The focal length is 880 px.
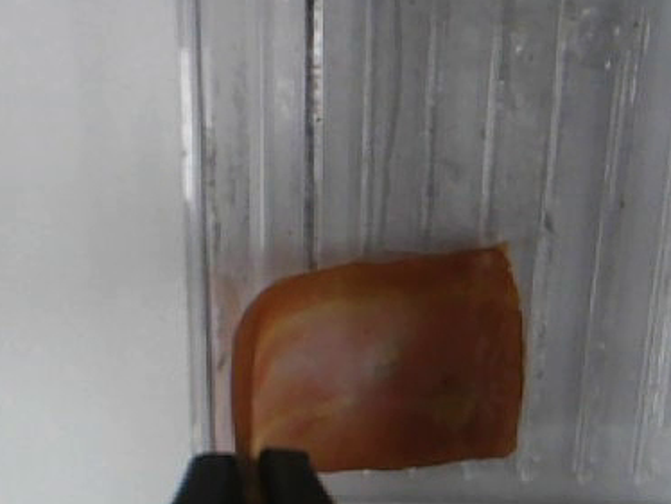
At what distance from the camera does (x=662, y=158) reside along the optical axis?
16.8cm

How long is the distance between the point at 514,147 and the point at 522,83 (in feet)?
0.038

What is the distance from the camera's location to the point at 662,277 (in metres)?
0.174

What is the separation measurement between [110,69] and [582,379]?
0.355 ft

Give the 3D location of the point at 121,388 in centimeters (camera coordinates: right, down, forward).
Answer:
(-4.4, 2.8, 17.7)

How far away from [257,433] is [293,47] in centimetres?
7.2

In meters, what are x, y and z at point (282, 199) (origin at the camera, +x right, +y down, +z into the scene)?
(-0.010, -0.010, 0.168)

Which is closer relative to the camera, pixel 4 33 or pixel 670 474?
pixel 4 33

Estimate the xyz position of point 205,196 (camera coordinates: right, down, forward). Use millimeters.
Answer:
(-25, -11, 167)

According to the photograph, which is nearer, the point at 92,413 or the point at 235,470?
the point at 235,470

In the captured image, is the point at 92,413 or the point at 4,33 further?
the point at 92,413

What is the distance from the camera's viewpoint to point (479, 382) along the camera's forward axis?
17.3 centimetres

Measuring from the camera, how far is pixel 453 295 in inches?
6.68

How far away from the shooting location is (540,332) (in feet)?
0.578

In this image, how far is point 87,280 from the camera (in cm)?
17.1

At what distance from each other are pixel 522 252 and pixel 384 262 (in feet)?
0.084

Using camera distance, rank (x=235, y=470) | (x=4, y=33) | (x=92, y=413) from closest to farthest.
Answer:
(x=235, y=470) < (x=4, y=33) < (x=92, y=413)

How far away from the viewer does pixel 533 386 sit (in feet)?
0.588

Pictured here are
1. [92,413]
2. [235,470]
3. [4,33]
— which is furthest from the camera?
[92,413]

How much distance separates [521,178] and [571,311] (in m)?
0.028

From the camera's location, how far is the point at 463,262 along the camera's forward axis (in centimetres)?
17.0

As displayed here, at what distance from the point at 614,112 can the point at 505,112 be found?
0.062 ft

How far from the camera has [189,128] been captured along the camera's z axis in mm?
164
